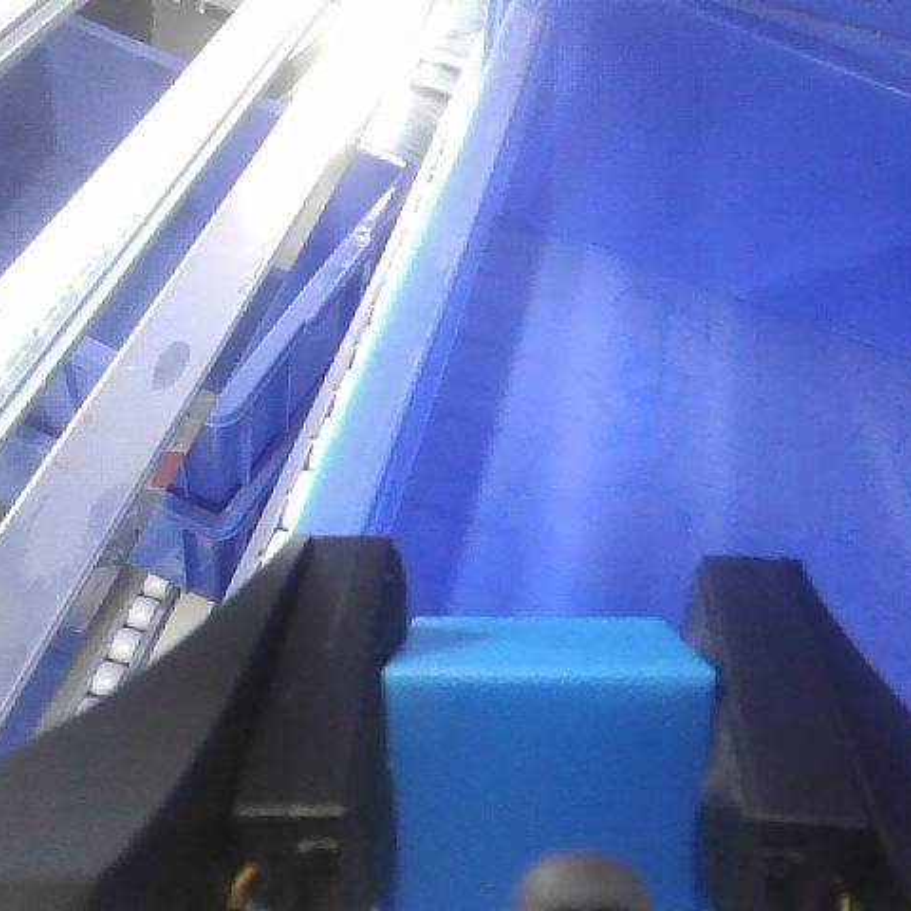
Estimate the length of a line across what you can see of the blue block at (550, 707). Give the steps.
Physical size ~ 2.6 cm
Endpoints: (550, 619), (550, 853)
Size in pixels = 853 - 619 = 234 px
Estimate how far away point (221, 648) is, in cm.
9.0
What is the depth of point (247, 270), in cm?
49.3
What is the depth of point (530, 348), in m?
0.539
